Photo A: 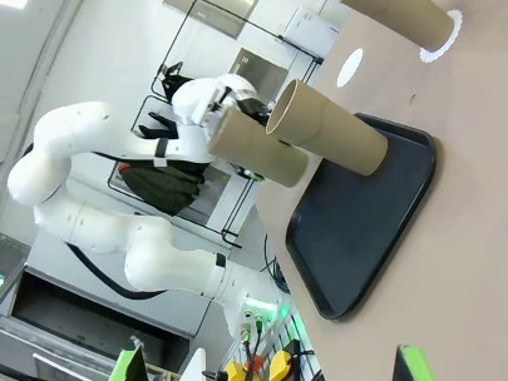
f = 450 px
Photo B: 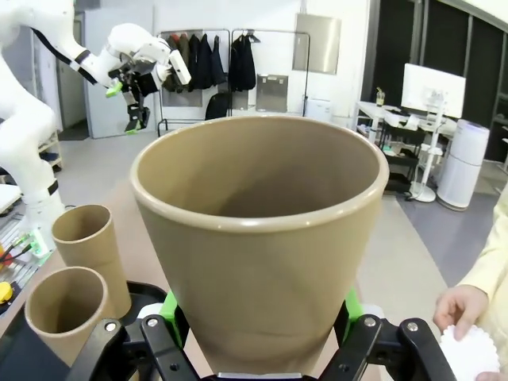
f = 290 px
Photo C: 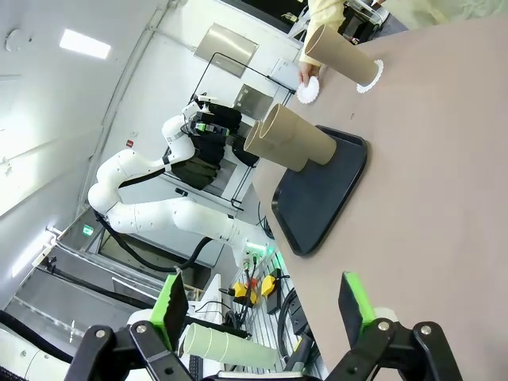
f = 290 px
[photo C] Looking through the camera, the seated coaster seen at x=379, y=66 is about 0.57 metres away.
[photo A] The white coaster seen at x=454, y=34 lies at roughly 0.58 metres from the camera.
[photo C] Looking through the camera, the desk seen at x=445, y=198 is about 0.30 metres away.
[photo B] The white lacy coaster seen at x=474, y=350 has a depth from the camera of 0.25 metres.
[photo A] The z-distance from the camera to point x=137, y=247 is 1.01 metres.
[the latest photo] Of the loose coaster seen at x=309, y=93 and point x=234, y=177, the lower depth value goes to the loose coaster seen at x=309, y=93.
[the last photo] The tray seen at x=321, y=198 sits 0.58 metres from the camera.
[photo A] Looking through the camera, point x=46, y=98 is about 4.06 metres away.
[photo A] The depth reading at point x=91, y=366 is 3.57 metres.
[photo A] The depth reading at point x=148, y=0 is 3.96 metres.
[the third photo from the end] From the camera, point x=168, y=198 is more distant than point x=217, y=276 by 3.25 metres.
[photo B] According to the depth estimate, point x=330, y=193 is 0.11 metres from the camera.
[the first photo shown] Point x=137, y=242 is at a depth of 1.01 metres.
